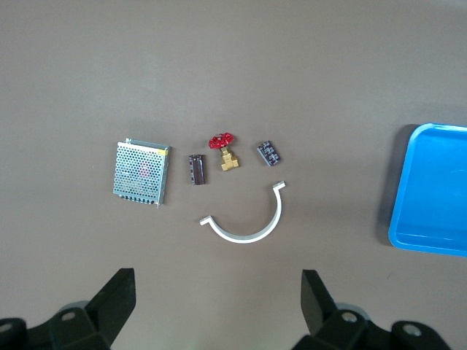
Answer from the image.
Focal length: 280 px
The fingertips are forty-five centimetres off the tabletop.
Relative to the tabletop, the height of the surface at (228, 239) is two centimetres.
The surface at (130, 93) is zero centimetres above the tabletop.
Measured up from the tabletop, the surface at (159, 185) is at three centimetres.
